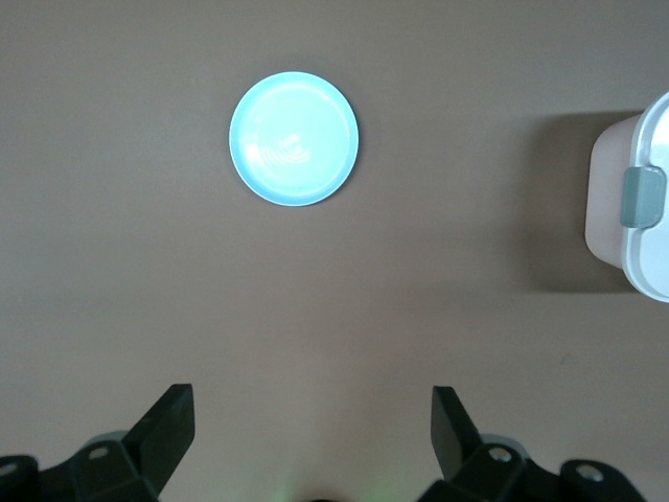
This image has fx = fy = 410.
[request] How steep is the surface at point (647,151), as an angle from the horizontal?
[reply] 20 degrees
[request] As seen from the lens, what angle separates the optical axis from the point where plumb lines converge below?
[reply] 10 degrees
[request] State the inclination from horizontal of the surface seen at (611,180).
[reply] 81 degrees
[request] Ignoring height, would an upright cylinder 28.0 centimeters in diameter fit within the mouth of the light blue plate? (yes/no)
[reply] No
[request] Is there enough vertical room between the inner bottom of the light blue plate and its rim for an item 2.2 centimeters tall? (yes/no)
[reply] No
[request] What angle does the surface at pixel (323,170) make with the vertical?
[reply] 87 degrees
